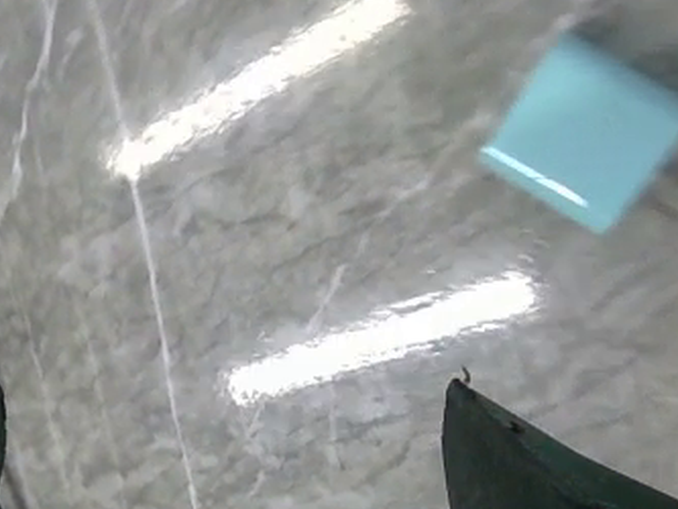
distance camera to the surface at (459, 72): 261 mm
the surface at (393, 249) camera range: 288 mm
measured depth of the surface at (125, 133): 309 mm
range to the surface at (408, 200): 280 mm
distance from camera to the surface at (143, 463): 366 mm
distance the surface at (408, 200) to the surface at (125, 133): 114 mm
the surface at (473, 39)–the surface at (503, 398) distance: 124 mm
